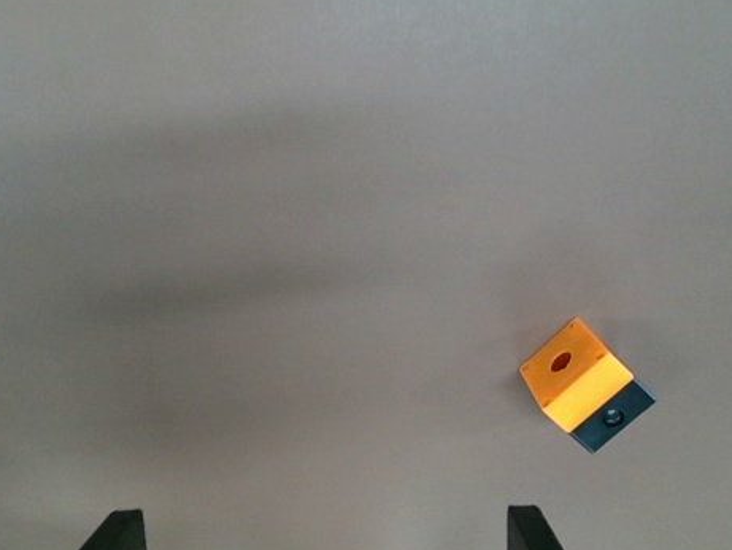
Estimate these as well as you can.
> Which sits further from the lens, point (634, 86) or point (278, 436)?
My answer is point (278, 436).
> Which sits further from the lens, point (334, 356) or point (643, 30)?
My answer is point (334, 356).
